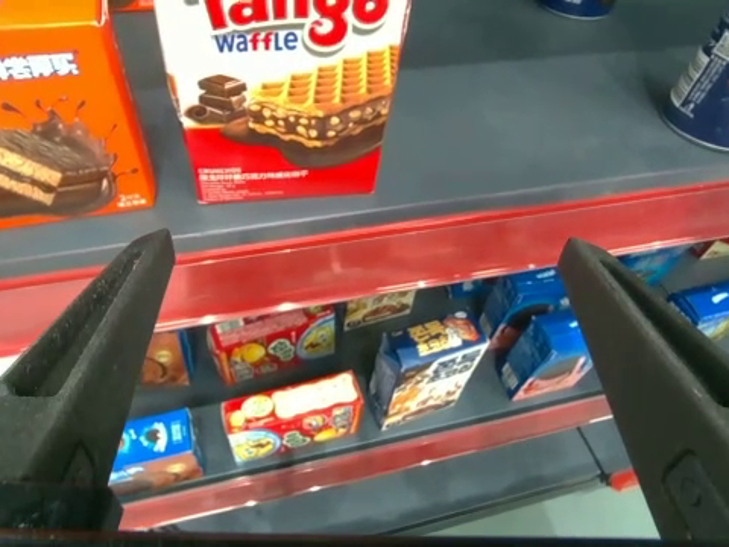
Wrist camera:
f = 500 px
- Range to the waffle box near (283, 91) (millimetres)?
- 212mm from the camera.
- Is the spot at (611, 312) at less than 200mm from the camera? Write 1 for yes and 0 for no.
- 1
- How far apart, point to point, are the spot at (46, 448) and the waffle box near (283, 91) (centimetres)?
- I'd say 18cm.
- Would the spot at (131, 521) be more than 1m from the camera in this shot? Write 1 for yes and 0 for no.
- 0
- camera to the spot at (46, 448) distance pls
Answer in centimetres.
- 7cm, roughly.
